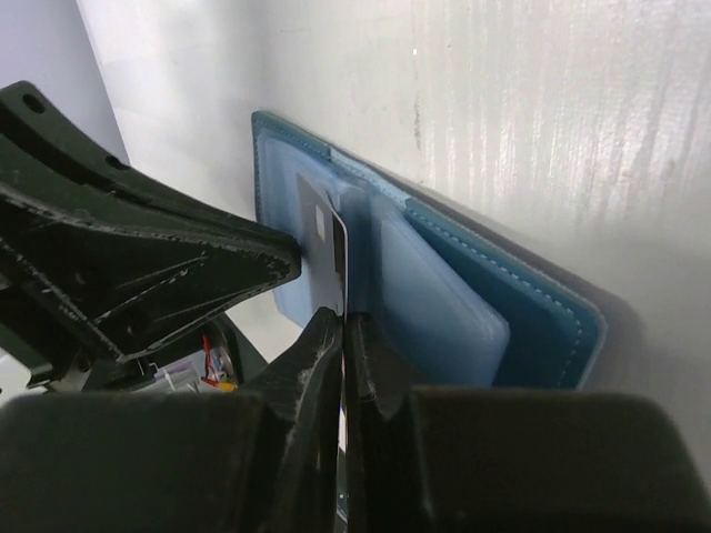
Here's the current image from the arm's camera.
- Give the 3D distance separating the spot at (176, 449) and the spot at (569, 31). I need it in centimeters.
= 8.4
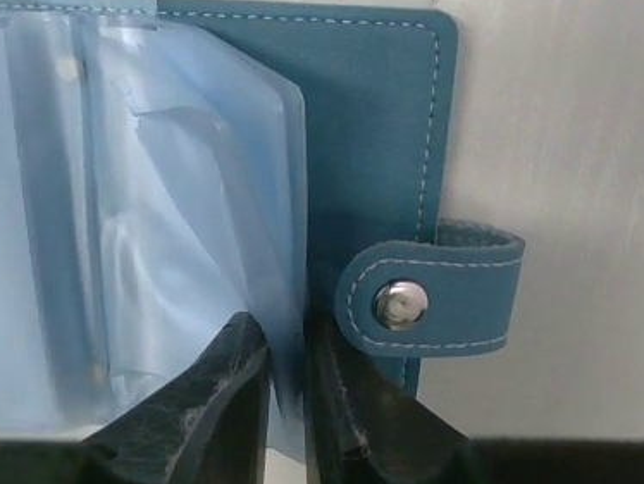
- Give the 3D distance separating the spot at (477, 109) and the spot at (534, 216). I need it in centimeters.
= 2.4
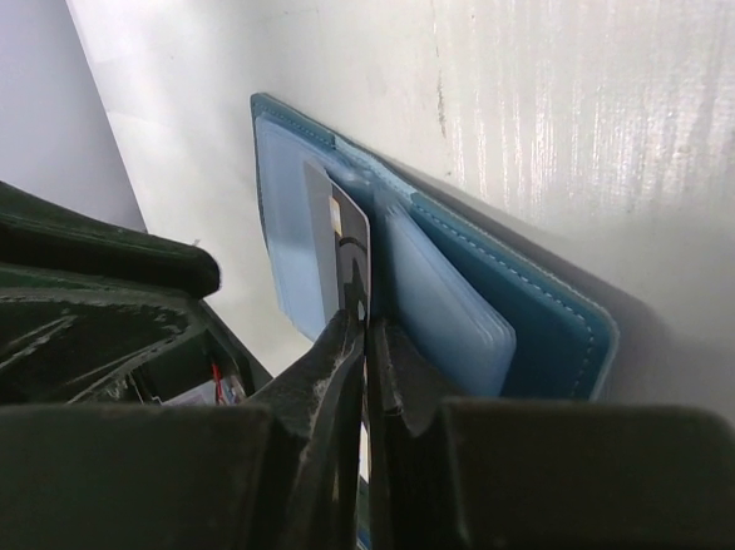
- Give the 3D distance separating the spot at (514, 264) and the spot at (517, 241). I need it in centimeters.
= 0.7
